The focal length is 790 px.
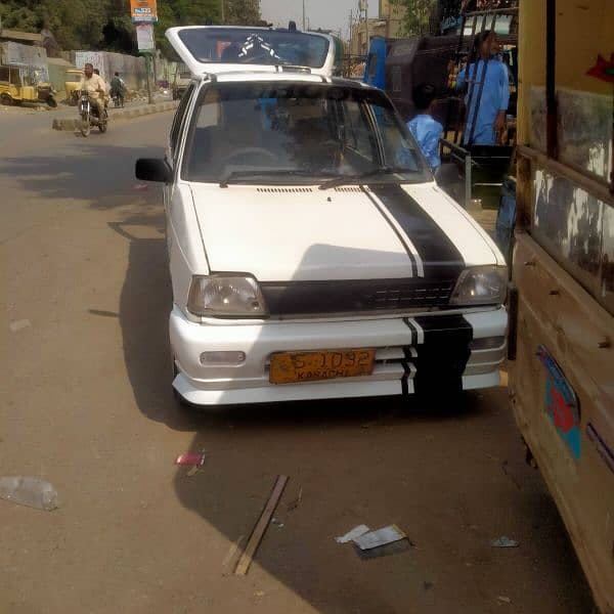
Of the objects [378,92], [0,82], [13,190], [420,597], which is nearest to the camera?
[420,597]

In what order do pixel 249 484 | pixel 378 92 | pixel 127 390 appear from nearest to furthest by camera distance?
1. pixel 249 484
2. pixel 127 390
3. pixel 378 92

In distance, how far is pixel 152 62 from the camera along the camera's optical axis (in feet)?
173

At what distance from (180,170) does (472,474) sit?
99.2 inches

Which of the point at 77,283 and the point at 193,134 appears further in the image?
the point at 77,283

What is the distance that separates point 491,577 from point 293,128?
3208mm

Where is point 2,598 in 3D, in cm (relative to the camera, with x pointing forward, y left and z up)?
(279, 107, -103)

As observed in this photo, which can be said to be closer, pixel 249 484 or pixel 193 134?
pixel 249 484

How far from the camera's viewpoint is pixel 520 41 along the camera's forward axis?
115 inches

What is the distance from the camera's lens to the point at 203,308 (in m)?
3.79

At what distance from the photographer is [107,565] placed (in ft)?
9.77

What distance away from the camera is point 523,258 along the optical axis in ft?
9.76

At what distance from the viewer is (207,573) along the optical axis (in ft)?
9.62

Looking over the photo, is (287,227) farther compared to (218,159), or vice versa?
(218,159)

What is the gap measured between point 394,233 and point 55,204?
7719mm

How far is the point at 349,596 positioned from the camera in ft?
9.20

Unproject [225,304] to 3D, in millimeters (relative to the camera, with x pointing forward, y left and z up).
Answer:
(3775, 387, 12)

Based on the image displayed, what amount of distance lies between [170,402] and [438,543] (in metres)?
1.88

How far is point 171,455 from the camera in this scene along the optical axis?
3840 millimetres

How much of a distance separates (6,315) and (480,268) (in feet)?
12.2

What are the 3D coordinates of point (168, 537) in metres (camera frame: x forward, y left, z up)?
(3.16, 0.55, -0.92)

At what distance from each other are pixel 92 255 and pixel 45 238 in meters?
0.96

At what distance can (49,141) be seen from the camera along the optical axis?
18.9m
